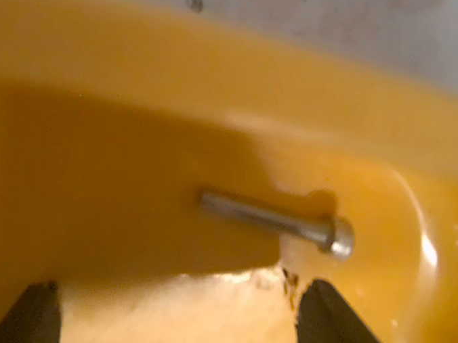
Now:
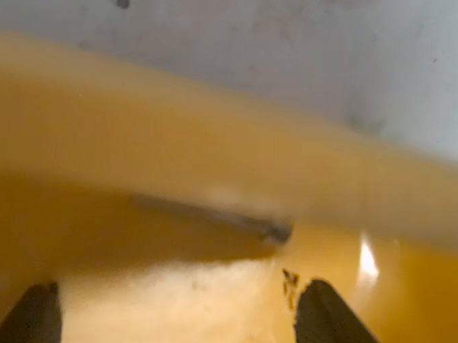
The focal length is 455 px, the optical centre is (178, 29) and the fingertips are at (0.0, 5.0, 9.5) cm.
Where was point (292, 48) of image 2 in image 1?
[356, 51]
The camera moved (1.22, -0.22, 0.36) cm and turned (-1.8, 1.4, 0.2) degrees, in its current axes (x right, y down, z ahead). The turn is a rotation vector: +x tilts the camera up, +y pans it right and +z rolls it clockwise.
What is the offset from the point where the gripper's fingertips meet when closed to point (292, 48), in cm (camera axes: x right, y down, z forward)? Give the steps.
In image 1: (356, 51)
Lens distortion: small
With the camera's turn undone = (356, 51) rotated by (1.8, -1.4, -0.2) degrees = (343, 36)
Disparity in x = 343 - 292 = 51 px
Pixels from centre = 343 - 178 = 165 px
Depth = (focal length * move right - pixels from centre * move ahead) / disparity = (455 * 1.22 - 165 * 0.36) / 51 = (555.1 - 59.4) / 51 = 495.7 / 51 = 9.7 cm
Right of the camera = (x - centre x) * depth / focal length = (292 - 178) * 9.7 / 455 = 2.4 cm
Down from the camera = (y - centre y) * depth / focal length = (48 - 29) * 9.7 / 455 = 0.4 cm
From the fingertips = (right, down, depth) - fingertips = (2.4, 0.4, 9.7) - (0.0, 5.0, 9.5) = (2.4, -4.6, 0.2) cm
Between the fingers? no
